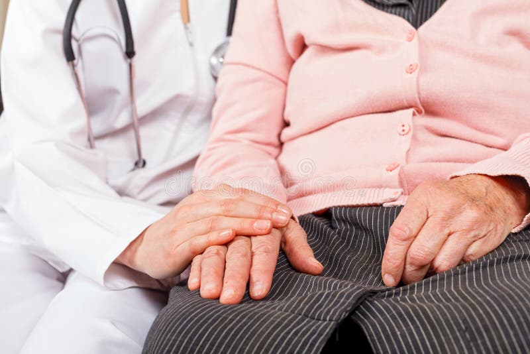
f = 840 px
the stethoscope chest piece depth estimate	89.8 centimetres
longest side of the stethoscope chest piece	4.4 centimetres
